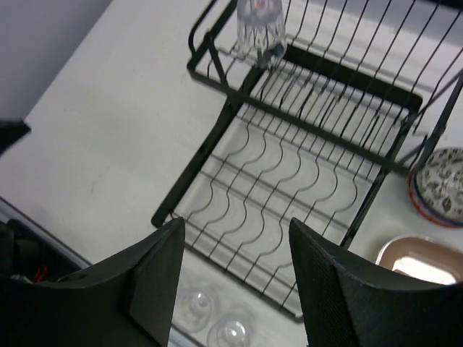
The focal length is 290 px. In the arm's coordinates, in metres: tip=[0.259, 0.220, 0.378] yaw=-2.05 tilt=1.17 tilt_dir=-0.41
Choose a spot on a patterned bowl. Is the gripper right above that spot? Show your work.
Patterned bowl: pixel (438, 188)
Going straight down, the gripper lands at: (269, 246)
Offset right in the image ≈ 0.270 m
Offset up in the image ≈ 0.084 m
Image right, in the arm's axes = (cos(yaw), sin(yaw)) = (cos(-2.05), sin(-2.05)) = (-0.461, -0.887)
Image up, in the arm's axes = (-sin(yaw), cos(yaw)) = (0.887, -0.461)
Move = offset right × image right + offset up × image up = 0.270 × (-0.461, -0.887) + 0.084 × (0.887, -0.461) = (-0.050, -0.278) m
Target = tip + move = (0.259, 0.220) + (-0.050, -0.278) = (0.209, -0.058) m
Length of the move = √((-0.050)² + (-0.278)²) = 0.282 m
Lined up (within 0.02 m)? 0.282 ≥ 0.02, so no
